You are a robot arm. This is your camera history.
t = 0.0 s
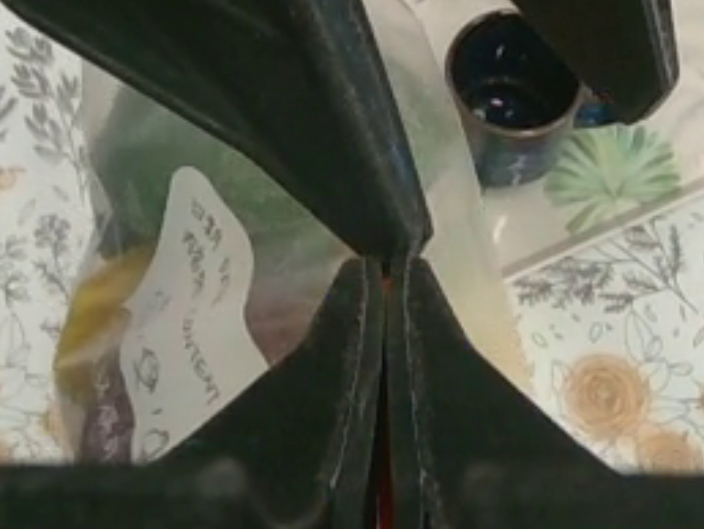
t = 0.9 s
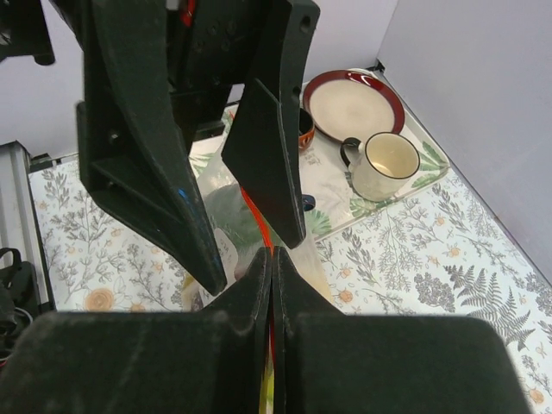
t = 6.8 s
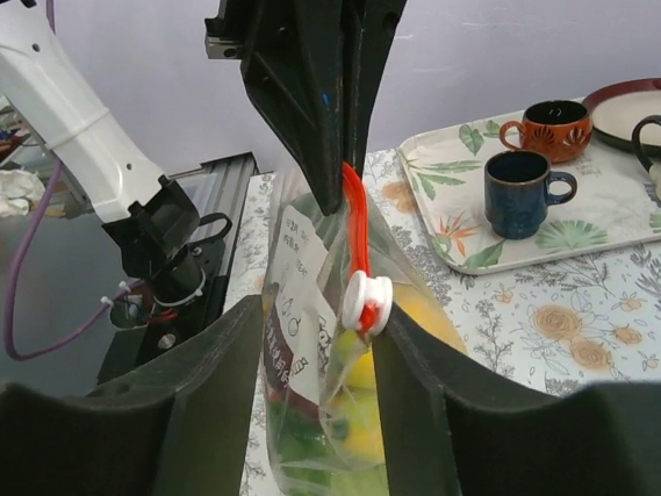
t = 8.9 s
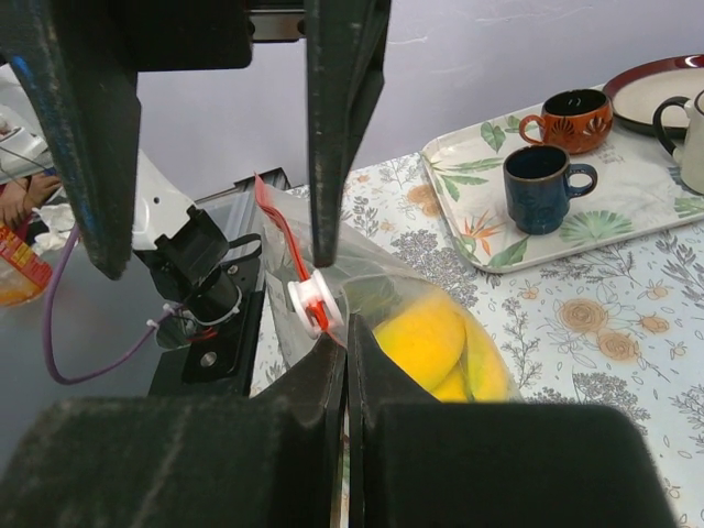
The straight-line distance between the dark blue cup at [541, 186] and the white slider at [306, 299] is 0.359 meters.
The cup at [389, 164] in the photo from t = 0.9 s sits 0.561 meters from the camera.
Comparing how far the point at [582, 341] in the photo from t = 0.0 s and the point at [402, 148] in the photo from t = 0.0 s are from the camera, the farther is the point at [582, 341] in the photo from t = 0.0 s.
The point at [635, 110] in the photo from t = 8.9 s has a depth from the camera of 0.564 meters.
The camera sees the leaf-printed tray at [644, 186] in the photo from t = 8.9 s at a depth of 0.476 meters.
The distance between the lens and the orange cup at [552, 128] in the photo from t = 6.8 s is 0.545 meters.
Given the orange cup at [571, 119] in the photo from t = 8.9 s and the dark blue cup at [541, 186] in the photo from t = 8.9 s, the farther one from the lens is the orange cup.
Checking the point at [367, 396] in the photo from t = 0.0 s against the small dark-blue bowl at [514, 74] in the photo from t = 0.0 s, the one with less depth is the point at [367, 396] in the photo from t = 0.0 s.
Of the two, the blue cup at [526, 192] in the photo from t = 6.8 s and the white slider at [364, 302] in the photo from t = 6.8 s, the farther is the blue cup.
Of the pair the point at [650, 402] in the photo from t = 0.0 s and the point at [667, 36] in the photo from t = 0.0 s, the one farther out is the point at [650, 402] in the photo from t = 0.0 s.
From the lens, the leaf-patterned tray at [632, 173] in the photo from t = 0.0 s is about 0.538 meters away.
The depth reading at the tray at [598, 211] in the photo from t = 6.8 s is 0.508 meters.
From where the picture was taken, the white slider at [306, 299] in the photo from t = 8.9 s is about 0.135 meters away.
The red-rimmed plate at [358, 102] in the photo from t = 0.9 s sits 0.683 meters from the camera.
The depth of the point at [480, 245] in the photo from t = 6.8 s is 0.508 meters.
